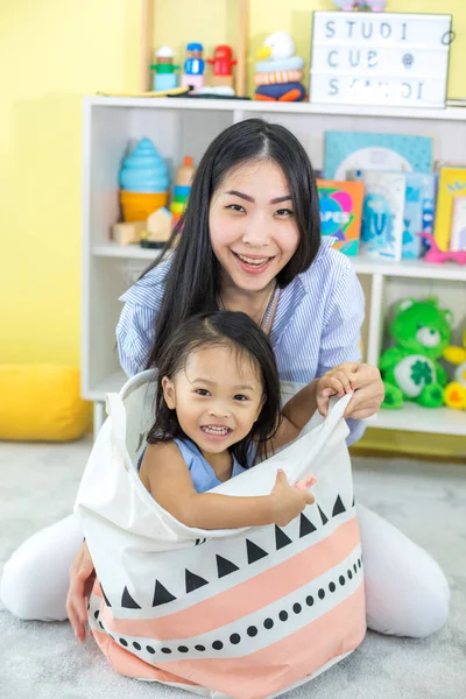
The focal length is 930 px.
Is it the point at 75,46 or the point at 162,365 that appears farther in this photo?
the point at 75,46

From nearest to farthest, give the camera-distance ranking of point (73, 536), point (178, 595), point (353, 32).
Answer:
1. point (178, 595)
2. point (73, 536)
3. point (353, 32)

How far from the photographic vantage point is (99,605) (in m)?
1.38

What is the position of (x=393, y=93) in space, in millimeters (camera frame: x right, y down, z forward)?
(379, -605, 2191)

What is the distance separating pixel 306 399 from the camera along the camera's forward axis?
56.5 inches

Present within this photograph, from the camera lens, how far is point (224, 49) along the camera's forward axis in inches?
91.4

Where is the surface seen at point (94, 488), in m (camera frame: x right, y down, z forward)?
(-0.18, 0.18, 1.21)

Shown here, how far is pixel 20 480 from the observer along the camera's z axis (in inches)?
86.0

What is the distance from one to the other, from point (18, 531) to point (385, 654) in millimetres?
808

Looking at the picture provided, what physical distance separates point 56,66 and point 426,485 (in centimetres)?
146

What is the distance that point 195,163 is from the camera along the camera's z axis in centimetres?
248

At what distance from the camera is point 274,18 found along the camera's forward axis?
2.36m

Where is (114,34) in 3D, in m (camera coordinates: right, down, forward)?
(-0.31, -0.83, 2.44)

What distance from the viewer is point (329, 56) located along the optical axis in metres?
2.21

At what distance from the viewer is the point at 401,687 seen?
1.37 meters

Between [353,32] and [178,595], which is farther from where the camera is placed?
[353,32]

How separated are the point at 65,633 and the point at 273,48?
147 cm

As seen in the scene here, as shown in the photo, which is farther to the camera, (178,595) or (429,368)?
(429,368)

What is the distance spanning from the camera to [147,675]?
133cm

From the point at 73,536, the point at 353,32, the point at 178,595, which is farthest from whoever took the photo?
the point at 353,32

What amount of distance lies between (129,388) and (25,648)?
460 millimetres

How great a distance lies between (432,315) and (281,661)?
1.29m

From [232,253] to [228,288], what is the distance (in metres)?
0.11
